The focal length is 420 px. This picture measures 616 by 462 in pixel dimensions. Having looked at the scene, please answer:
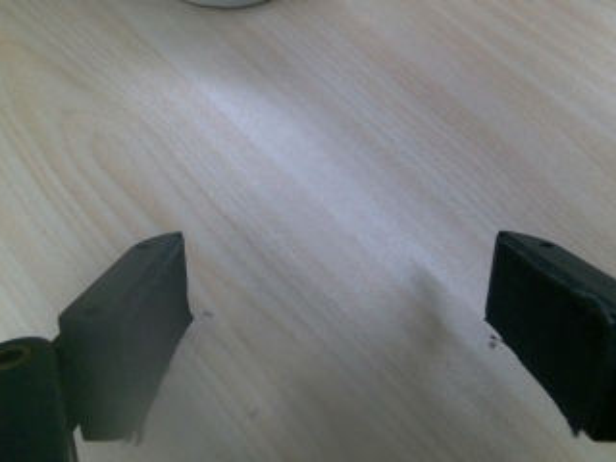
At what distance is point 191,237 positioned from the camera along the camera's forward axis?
12.4cm

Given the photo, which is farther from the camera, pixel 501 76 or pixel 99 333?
pixel 501 76

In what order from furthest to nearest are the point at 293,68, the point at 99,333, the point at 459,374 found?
1. the point at 293,68
2. the point at 459,374
3. the point at 99,333

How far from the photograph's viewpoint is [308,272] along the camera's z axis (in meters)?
0.123

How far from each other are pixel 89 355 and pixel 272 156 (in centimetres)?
8.3

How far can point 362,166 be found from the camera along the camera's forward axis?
131 millimetres

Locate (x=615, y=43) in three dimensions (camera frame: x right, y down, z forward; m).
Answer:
(0.105, -0.064, 0.144)

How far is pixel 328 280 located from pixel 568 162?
86mm

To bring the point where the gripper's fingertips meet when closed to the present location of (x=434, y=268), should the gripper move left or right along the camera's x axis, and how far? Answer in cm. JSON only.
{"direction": "right", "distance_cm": 3.1}

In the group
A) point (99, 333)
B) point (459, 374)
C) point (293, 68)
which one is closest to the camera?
point (99, 333)

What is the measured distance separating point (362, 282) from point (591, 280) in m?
0.061

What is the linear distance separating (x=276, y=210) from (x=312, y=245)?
15 mm

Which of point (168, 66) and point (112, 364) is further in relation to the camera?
point (168, 66)

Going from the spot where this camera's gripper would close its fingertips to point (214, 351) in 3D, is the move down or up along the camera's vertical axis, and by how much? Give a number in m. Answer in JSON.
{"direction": "down", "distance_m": 0.027}

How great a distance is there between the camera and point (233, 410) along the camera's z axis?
0.114 metres

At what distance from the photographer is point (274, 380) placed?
0.116 meters

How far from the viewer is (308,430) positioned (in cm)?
11.3

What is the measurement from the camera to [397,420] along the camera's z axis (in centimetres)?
11.5

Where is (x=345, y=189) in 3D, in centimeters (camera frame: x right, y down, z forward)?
(1.2, -1.3, 12.9)

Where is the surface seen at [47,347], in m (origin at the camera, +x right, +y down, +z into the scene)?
(-0.040, 0.018, 0.064)

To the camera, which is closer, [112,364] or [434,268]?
[112,364]

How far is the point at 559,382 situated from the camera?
7.6 centimetres

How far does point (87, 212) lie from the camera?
12.5 centimetres

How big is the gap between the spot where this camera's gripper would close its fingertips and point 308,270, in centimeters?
1.3

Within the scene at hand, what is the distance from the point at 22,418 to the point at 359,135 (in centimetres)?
11.1

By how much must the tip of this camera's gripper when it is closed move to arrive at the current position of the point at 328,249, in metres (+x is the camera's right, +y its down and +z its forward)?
(-0.001, -0.001, 0.012)

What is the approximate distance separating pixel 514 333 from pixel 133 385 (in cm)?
7.5
